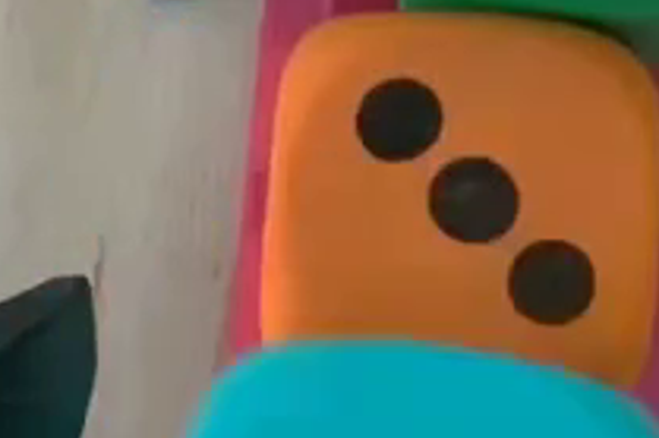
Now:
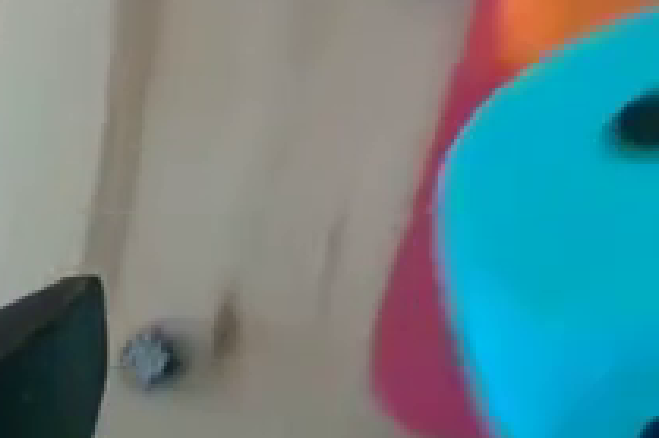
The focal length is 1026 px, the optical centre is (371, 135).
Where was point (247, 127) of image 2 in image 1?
out of view
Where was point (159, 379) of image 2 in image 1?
out of view
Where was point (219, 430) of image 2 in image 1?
out of view
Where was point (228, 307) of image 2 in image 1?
out of view
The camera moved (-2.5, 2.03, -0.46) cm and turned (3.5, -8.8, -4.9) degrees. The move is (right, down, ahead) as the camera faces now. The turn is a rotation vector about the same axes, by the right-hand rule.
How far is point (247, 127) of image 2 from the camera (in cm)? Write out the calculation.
Match in image 1: out of view, so can't triangulate
Depth by eye ≈ 30.5 cm
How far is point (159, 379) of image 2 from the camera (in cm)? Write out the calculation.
Match in image 1: out of view, so can't triangulate
Depth by eye ≈ 28.5 cm
